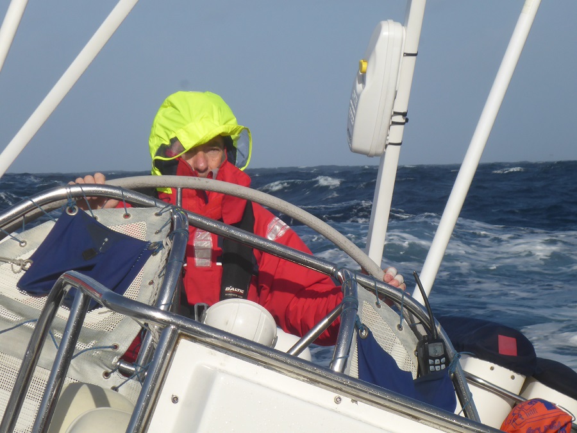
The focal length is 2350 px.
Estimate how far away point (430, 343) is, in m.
5.098
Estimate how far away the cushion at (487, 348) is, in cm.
620.0
